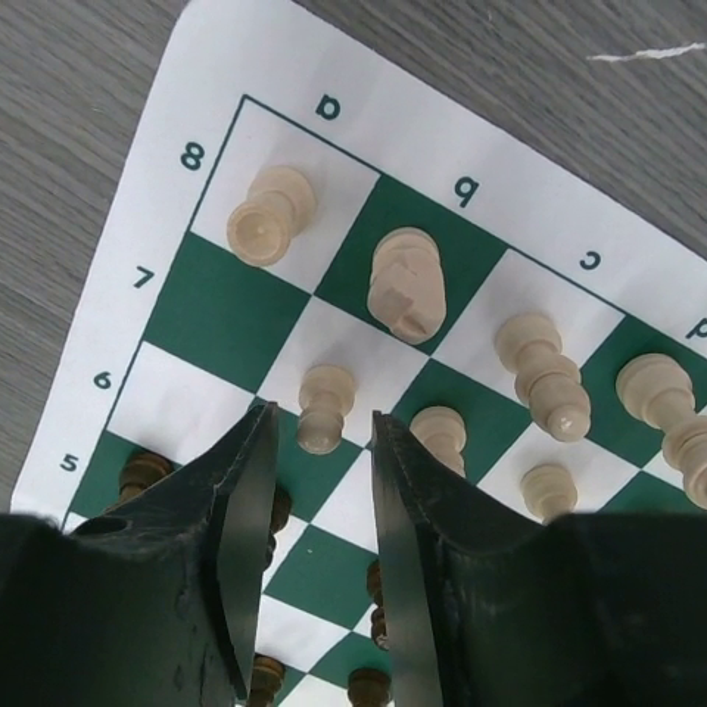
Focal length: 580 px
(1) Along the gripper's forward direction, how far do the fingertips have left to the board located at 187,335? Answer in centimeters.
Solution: 2.7 cm
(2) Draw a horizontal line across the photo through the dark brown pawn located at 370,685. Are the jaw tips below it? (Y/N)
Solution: N
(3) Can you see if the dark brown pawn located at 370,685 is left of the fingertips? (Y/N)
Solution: N
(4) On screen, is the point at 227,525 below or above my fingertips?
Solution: below
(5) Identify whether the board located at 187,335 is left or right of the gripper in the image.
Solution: left
